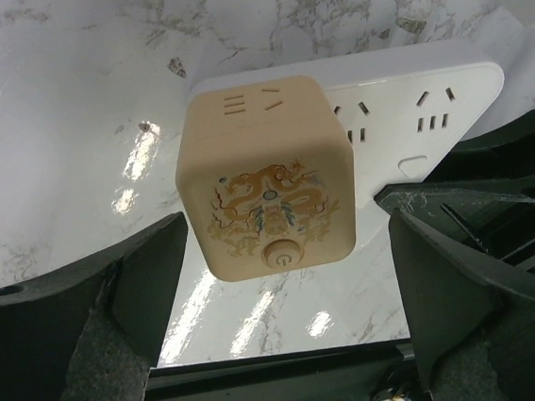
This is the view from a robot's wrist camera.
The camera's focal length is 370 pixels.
### Suppose the frame gets spun around a half turn. Would the short white power strip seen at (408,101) then be to the left or right of the beige cube plug?
Left

### Tapping the short white power strip on its left side as the camera sees it: will that move the short white power strip away from the beige cube plug?
Yes

### If the camera moved only as far as the beige cube plug is away, would it still fall short of the short white power strip?
Yes

### By the rule that equal-sized things look smaller with distance, which of two equal-sized objects at these positions would seem smallest, the short white power strip or the beige cube plug?
The short white power strip

